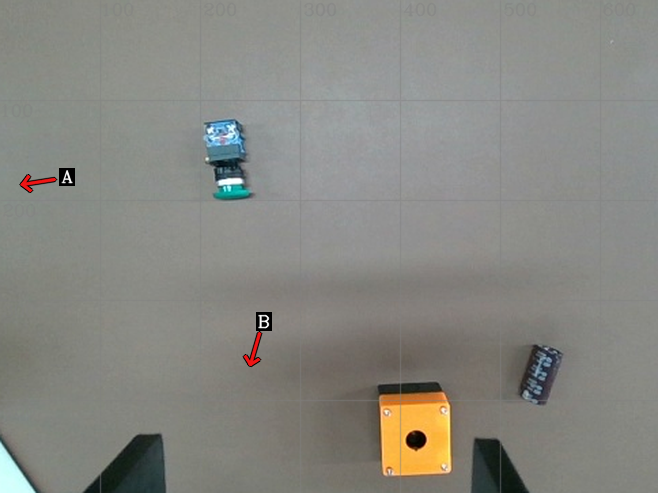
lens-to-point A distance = 59.0 centimetres
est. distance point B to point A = 31.8 centimetres
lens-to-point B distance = 60.1 centimetres
